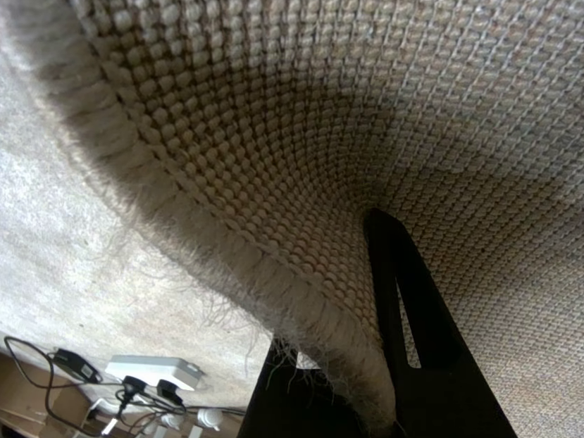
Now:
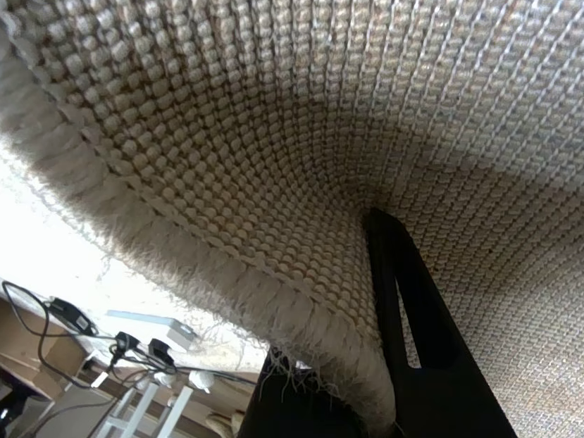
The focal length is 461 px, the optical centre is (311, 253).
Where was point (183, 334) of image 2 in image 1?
[190, 373]
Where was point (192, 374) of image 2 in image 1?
[201, 413]
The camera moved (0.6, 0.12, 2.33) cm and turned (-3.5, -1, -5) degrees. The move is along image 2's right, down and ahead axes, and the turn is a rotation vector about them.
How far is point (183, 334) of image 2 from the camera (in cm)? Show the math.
In image 1: (190, 373)
Lens distortion: small
Corrected for the turn = (190, 373) rotated by (3.5, 1, 5) degrees = (191, 333)
Parallax in x = 191 - 183 = 8 px, too small to triangulate
Depth ~ 70.3 cm
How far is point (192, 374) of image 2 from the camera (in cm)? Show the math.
In image 1: (201, 413)
Lens distortion: small
Corrected for the turn = (201, 413) rotated by (3.5, 1, 5) degrees = (199, 372)
Parallax in x = 199 - 192 = 7 px, too small to triangulate
Depth ~ 91.1 cm
